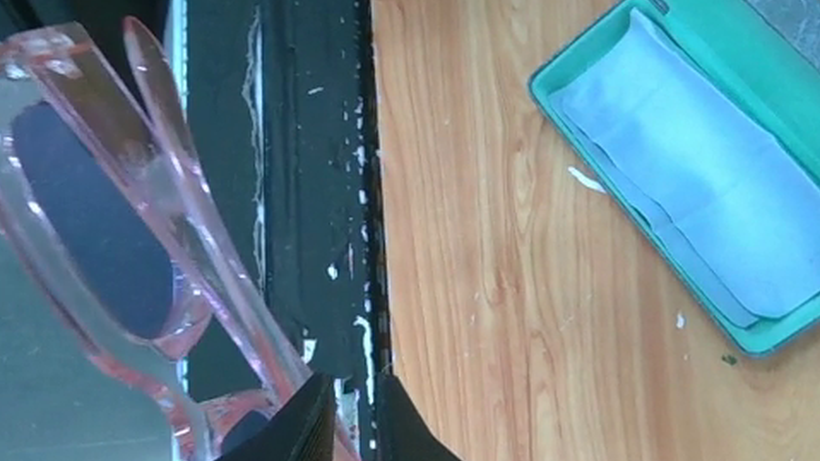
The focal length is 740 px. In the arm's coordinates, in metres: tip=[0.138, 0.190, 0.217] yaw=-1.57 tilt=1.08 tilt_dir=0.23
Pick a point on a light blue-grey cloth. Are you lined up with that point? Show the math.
Light blue-grey cloth: at (694, 163)
Going straight down, the gripper lands at: (547, 410)
Error right in the picture ≈ 0.069 m
Error up in the picture ≈ 0.104 m
Picture right, in the arm's axes = (cos(yaw), sin(yaw)) = (cos(-1.57), sin(-1.57)) = (0.001, -1.000)
Picture up, in the arm's axes = (-sin(yaw), cos(yaw)) = (1.000, 0.001)
Move = error right × picture right + error up × picture up = 0.069 × (0.001, -1.000) + 0.104 × (1.000, 0.001) = (0.104, -0.069) m
New position = tip + move = (0.138, 0.190) + (0.104, -0.069) = (0.242, 0.121) m
Length of the move = √(0.104² + (-0.069)²) = 0.125 m
Lined up (within 0.02 m)? 0.125 ≥ 0.02, so no
